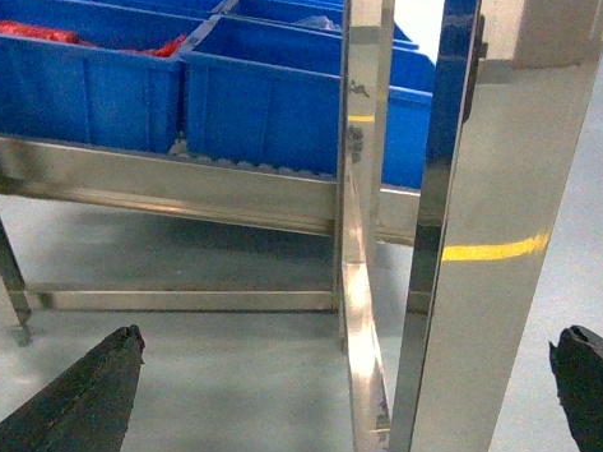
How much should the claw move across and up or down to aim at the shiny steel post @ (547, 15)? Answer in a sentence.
6.1 cm right and 5.0 cm up should do it.
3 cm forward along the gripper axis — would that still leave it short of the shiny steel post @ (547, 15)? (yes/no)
yes
